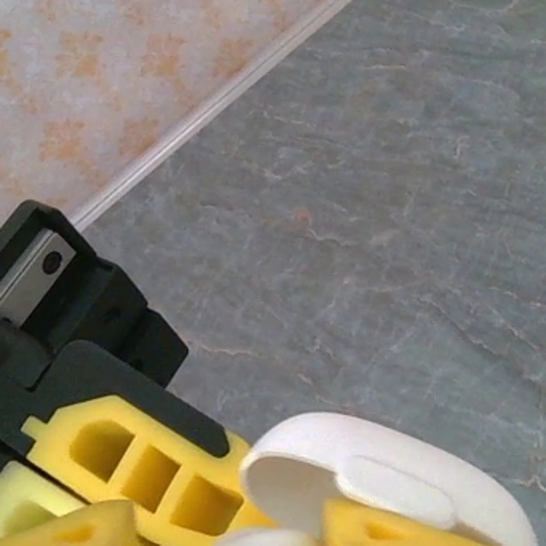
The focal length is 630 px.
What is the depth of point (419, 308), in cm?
46.0
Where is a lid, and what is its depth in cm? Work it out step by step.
Pixel: (313, 458)
Endpoints: (241, 465), (512, 496)
Apparent span = sqrt((512 - 241)^2 + (496 - 465)^2) = 273 px
Real span ≈ 4.1 cm
Distance = focal length * real span / apparent span = 630 * 4.1 / 273 = 9.5 cm
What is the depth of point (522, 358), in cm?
41.5
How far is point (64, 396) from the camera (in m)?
0.124
